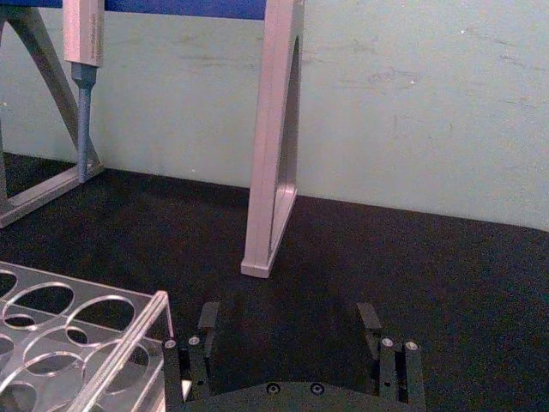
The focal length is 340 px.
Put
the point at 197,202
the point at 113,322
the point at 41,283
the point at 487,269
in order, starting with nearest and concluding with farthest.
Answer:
the point at 41,283 < the point at 113,322 < the point at 487,269 < the point at 197,202

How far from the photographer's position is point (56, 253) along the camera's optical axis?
12.38 inches

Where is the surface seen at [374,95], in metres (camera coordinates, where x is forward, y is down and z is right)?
(0.384, -0.126, 0.116)

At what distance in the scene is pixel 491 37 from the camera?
33.6 cm

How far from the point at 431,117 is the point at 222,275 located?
0.289 meters

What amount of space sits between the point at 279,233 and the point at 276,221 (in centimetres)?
2.1

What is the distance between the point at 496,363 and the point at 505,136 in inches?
10.07

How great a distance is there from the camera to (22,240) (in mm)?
330

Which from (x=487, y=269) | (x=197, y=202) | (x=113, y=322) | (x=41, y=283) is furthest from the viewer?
(x=197, y=202)

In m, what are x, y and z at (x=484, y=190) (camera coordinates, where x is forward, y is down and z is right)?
(0.406, -0.019, 0.256)

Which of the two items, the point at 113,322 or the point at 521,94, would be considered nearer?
the point at 113,322

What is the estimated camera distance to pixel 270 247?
30.6 centimetres

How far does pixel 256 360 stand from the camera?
230 millimetres

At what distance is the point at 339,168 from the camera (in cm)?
43.0

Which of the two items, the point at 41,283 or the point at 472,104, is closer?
the point at 41,283

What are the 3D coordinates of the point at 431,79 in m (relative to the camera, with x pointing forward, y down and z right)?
(0.364, -0.138, 0.173)

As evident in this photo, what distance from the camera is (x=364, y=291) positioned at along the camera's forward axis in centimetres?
29.5

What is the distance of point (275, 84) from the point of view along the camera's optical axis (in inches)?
10.11

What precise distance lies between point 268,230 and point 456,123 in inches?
10.07

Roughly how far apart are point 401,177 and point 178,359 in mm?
360

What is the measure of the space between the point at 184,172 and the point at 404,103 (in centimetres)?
30.0

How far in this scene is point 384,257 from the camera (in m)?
0.339

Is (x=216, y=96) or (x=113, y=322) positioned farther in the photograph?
(x=216, y=96)
